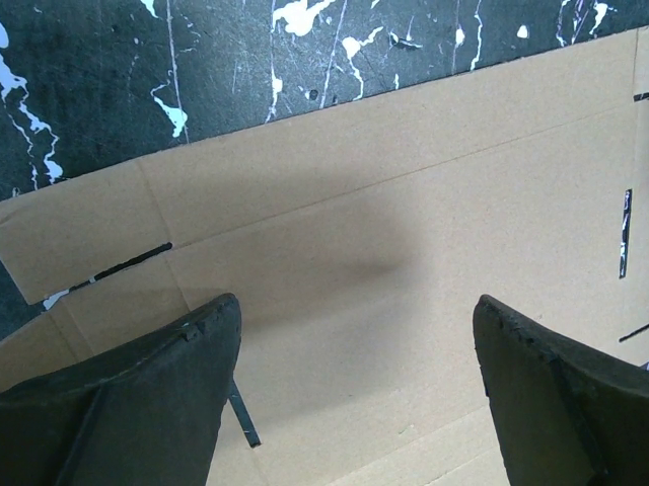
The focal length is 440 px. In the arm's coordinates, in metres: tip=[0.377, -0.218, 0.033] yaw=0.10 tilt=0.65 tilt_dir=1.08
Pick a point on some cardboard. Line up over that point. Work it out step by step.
Cardboard: at (413, 199)
Where the gripper would land: (339, 281)
Gap right in the image: about 0.029 m
Gap up in the image: about 0.028 m
Image right, in the arm's axes = (cos(yaw), sin(yaw)) = (cos(0.10), sin(0.10)) = (0.995, 0.100)
Image up, in the arm's axes = (-sin(yaw), cos(yaw)) = (-0.100, 0.995)
Move = gap right * image right + gap up * image up = 0.029 * (0.995, 0.100) + 0.028 * (-0.100, 0.995) = (0.026, 0.031) m
Goal = tip + move = (0.377, -0.218) + (0.026, 0.031) = (0.403, -0.187) m
Distance to move = sqrt(0.026^2 + 0.031^2) = 0.040 m
Lined up to begin with (within 0.02 m)? 0.040 >= 0.02, so no
